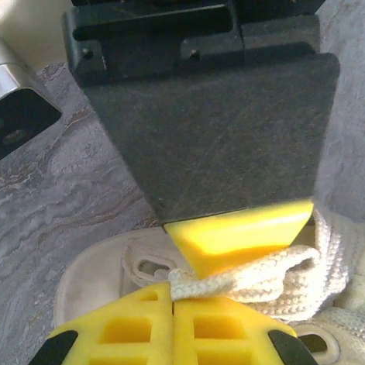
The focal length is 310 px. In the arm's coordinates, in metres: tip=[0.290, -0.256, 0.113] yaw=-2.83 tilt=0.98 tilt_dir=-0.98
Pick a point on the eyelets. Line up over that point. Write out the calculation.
Eyelets: at (149, 267)
Spot straight below the gripper: (237, 321)
Gap right in the image ≈ -0.029 m
Gap up in the image ≈ 0.022 m
Image right, in the arm's axes = (cos(yaw), sin(yaw)) = (cos(-2.83), sin(-2.83)) = (-0.952, -0.307)
Image up, in the arm's axes = (-sin(yaw), cos(yaw)) = (0.307, -0.952)
Move = gap right · image right + gap up · image up = -0.029 · (-0.952, -0.307) + 0.022 · (0.307, -0.952) = (0.034, -0.012) m
Goal = tip + move = (0.290, -0.256) + (0.034, -0.012) = (0.324, -0.268) m
Distance to move = √(0.034² + (-0.012)²) = 0.036 m
Lined up to begin with (within 0.02 m)? 0.036 ≥ 0.02, so no
